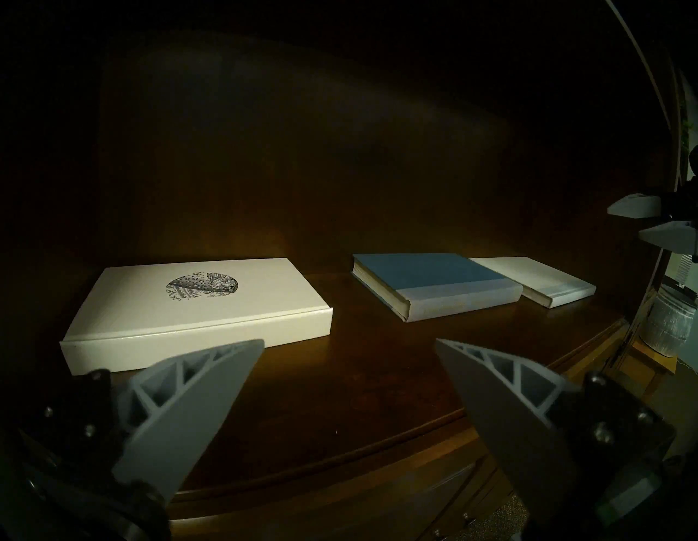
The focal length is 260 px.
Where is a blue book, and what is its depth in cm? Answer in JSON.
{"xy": [423, 286], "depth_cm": 35.6}
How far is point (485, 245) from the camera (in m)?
0.583
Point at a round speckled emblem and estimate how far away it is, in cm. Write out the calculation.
Position in the image: (197, 284)
Edges: (166, 288), (236, 281)
Apparent span = √((236 - 166)² + (288 - 281)²) = 70 px
True span ≈ 7.3 cm
Distance = focal length × true span / apparent span = 260 × 7.3 / 70 = 27.1 cm
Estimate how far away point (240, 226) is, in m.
0.350
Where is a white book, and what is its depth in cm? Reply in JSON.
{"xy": [548, 286], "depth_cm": 46.2}
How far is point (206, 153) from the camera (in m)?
0.298
